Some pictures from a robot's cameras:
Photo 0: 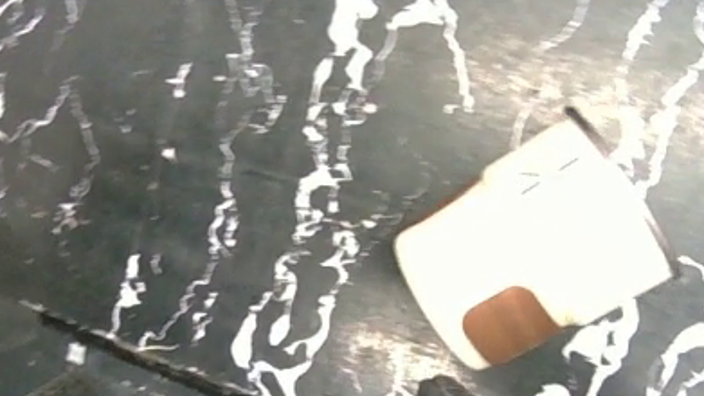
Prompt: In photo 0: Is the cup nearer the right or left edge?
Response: Right.

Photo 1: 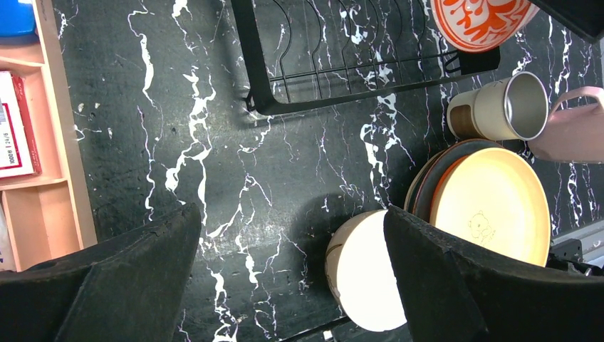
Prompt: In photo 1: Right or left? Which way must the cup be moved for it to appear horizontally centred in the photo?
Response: Left.

